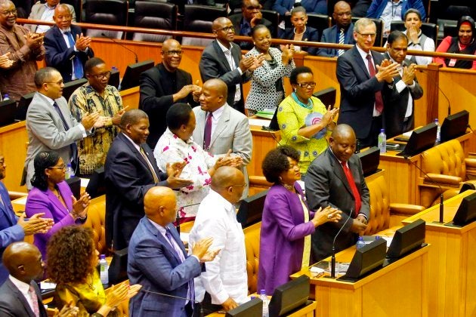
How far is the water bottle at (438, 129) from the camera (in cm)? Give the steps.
Edge pixels: (437, 118), (438, 143)
Real size across the line of sight ≈ 19.5 cm
Size in pixels = √((438 - 437)² + (143 - 118)²) = 25 px
Focal length ≈ 1970 px
Distance = focal length · real size / size in pixels = 1970 · 19.5 / 25 = 1536.6 cm
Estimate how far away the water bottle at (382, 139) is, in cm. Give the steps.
Edge pixels: (382, 128), (382, 154)
Real size across the line of sight ≈ 19.1 cm
Size in pixels = 154 - 128 = 26 px
Distance = focal length · real size / size in pixels = 1970 · 19.1 / 26 = 1447.2 cm
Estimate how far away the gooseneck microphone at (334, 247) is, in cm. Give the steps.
Edge pixels: (350, 211), (332, 277)
Real size across the line of sight ≈ 36.6 cm
Size in pixels = √((350 - 332)² + (277 - 211)²) = 68 px
Distance = focal length · real size / size in pixels = 1970 · 36.6 / 68 = 1060.3 cm
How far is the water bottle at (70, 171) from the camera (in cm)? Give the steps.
Edge pixels: (69, 163), (69, 178)
Real size across the line of sight ≈ 10.0 cm
Size in pixels = 178 - 163 = 15 px
Distance = focal length · real size / size in pixels = 1970 · 10.0 / 15 = 1313.3 cm
